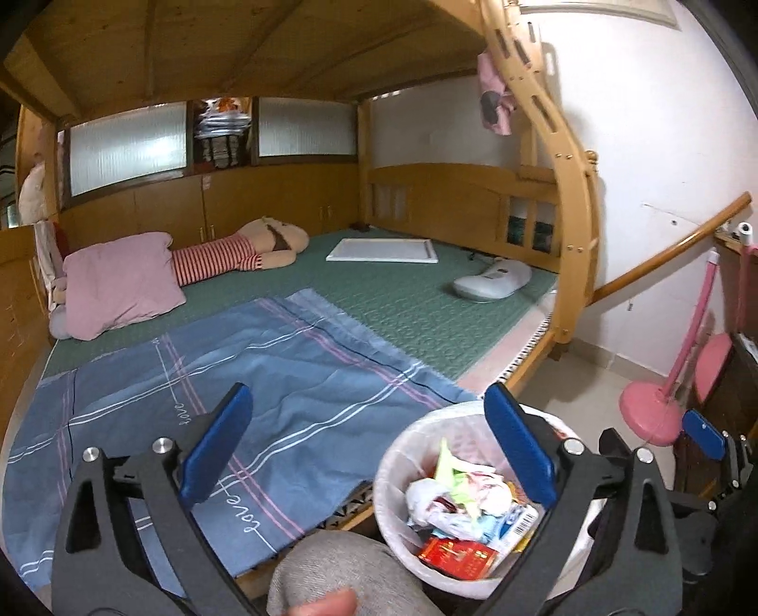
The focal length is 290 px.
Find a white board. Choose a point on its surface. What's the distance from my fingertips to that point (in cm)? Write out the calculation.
Where the fingertips would meet: pixel (367, 380), depth: about 13.1 cm
White board: pixel (384, 250), depth: about 142.6 cm
Forward = object depth - fingertip depth = 142.6 - 13.1 = 129.5 cm
Right of the fingertips: about 8.4 cm
Down from the fingertips: about -30.2 cm
Distance = sqrt(forward^2 + right^2 + down^2) = sqrt(129.5^2 + 8.4^2 + (-30.2)^2) = 133.2 cm
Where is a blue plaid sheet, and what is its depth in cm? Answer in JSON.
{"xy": [213, 384], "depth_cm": 52.7}
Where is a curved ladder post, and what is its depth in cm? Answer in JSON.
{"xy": [569, 237], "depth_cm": 65.2}
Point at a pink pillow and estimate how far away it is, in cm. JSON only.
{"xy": [119, 280], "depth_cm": 76.1}
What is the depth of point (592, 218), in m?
0.845
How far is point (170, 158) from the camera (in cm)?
114.8
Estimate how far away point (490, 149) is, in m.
1.229
